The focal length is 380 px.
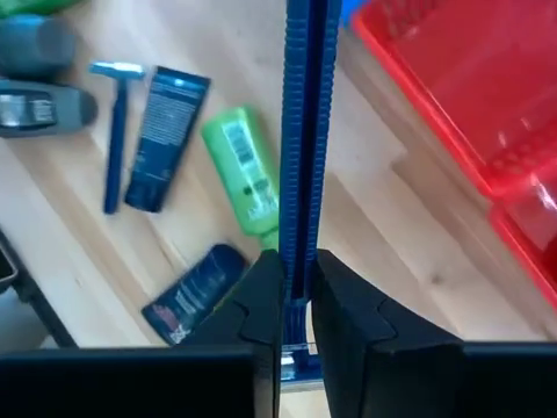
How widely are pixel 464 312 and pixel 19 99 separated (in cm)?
34.3

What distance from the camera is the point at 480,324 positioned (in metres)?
0.23

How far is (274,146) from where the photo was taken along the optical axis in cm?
25.6

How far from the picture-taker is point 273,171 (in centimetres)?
23.9

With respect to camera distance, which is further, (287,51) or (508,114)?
(508,114)

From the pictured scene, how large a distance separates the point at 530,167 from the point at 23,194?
37.5cm

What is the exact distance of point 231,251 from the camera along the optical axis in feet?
0.87

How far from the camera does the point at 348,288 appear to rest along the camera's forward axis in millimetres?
80

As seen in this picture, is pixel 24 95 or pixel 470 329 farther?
pixel 24 95

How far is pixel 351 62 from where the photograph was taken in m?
0.23

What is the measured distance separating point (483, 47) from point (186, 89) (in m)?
0.19

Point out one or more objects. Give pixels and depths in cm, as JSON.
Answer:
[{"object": "thin blue ridged stick", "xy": [303, 138], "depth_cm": 8.6}]

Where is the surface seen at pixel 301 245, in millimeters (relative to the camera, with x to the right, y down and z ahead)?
(6, 9, 98)

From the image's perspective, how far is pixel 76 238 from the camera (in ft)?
1.04

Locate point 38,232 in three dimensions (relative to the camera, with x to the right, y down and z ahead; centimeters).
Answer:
(-21.4, 2.1, 32.9)

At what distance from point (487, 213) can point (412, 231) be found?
0.141 ft

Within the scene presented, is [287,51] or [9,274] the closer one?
[287,51]

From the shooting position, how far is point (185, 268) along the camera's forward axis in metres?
0.29
